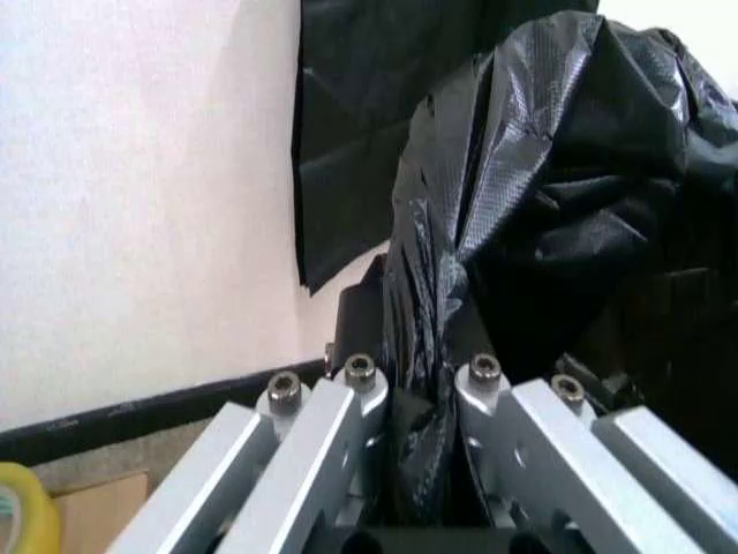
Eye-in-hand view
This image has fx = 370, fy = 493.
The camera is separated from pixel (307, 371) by 21.5 inches.
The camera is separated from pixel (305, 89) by 11.5 inches.
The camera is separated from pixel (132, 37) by 11.3 inches.
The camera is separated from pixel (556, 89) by 4.7 inches.
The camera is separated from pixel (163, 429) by 19.5 inches.
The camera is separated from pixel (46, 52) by 10.8 inches.
